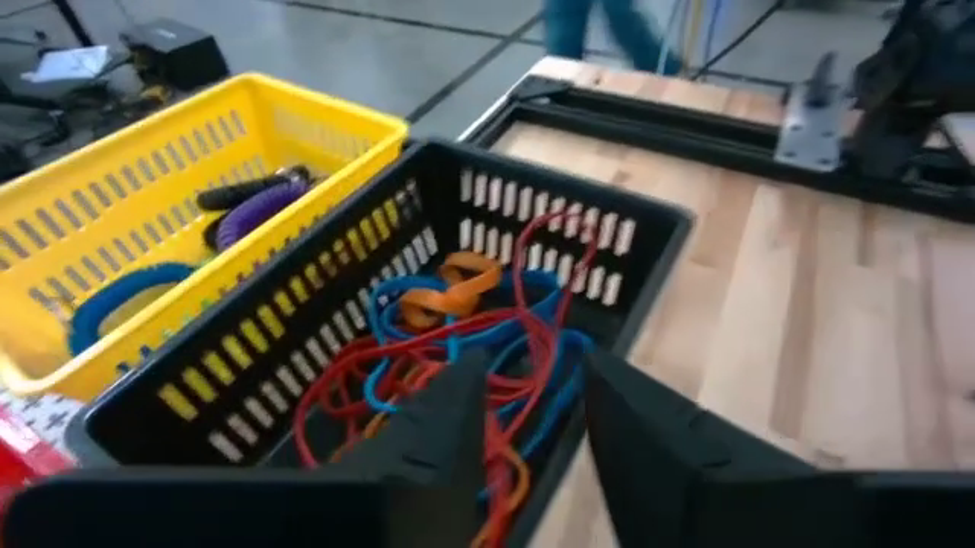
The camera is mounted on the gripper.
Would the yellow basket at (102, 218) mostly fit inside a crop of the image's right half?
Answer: no
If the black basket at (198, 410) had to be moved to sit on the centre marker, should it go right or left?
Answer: right
